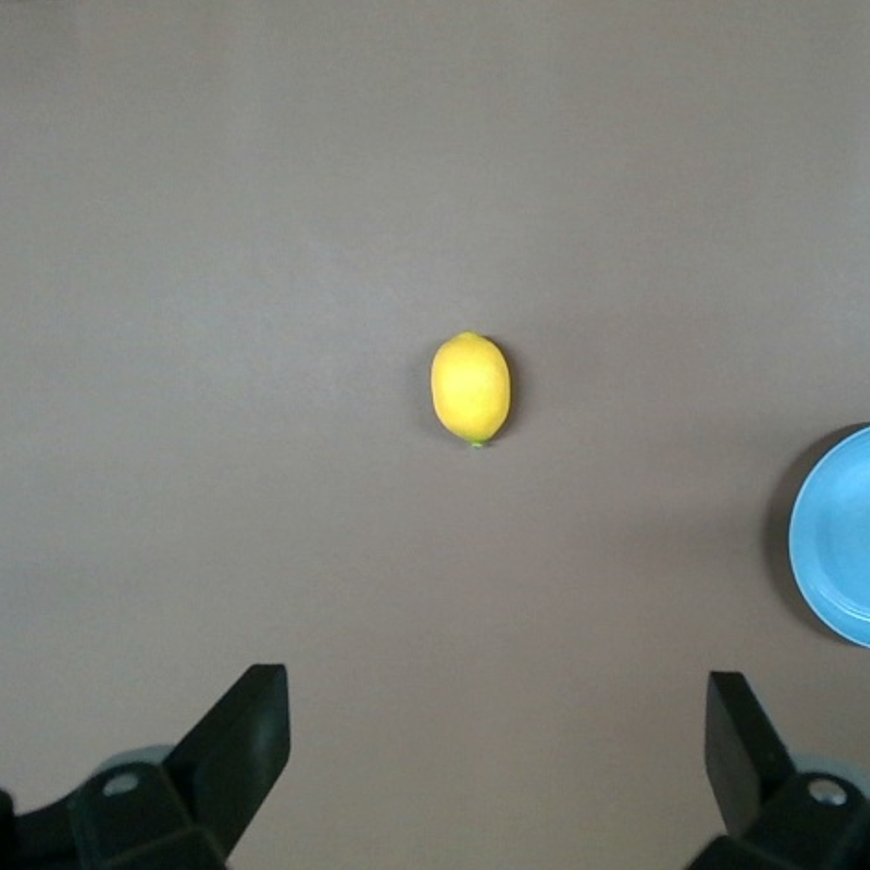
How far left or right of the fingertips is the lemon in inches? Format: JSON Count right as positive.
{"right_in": -1.8}

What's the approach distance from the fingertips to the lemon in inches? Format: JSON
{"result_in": 15.7}

